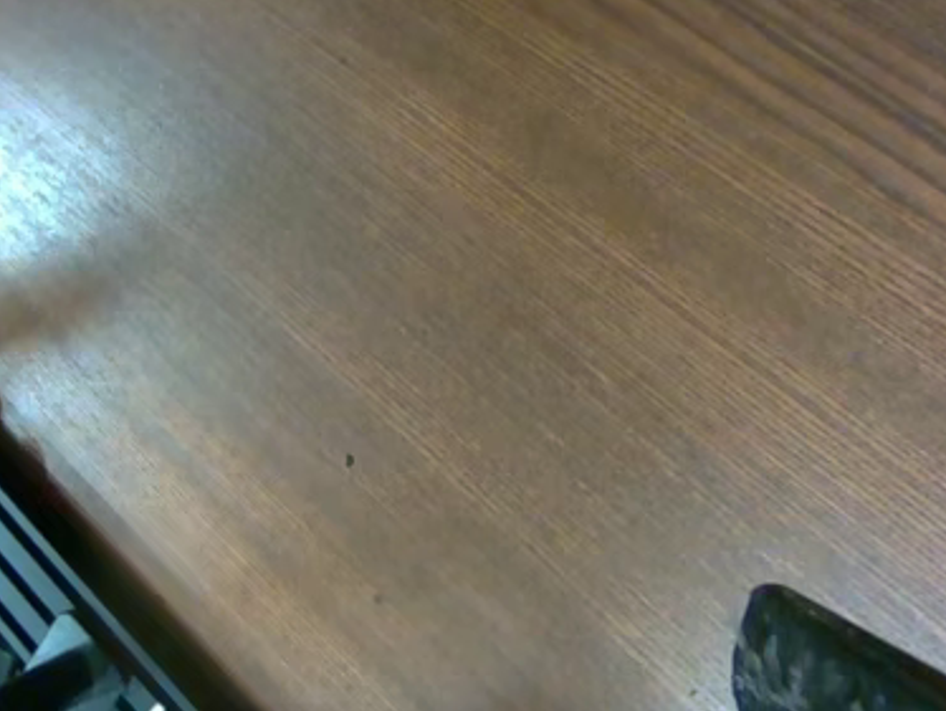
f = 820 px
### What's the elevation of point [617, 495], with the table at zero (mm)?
0mm

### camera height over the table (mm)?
308mm

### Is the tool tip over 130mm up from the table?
yes

